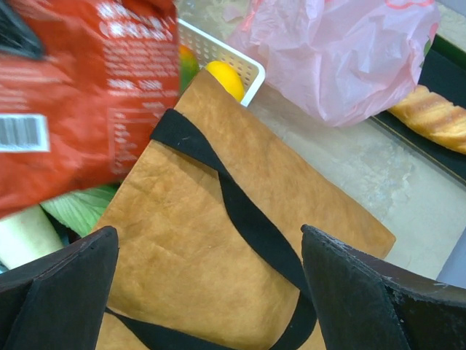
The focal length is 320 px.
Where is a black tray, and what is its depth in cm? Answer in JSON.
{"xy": [457, 76], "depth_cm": 51.0}
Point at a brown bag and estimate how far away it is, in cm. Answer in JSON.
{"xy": [208, 284], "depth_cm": 31.5}
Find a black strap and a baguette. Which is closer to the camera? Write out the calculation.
Black strap: pixel (176, 133), depth ≈ 29.5 cm
Baguette: pixel (437, 119), depth ≈ 46.2 cm
Compare the depths: 29.5 < 46.2
Closer to the camera: black strap
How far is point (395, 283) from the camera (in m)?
0.078
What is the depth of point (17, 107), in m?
0.256
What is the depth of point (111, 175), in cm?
30.7
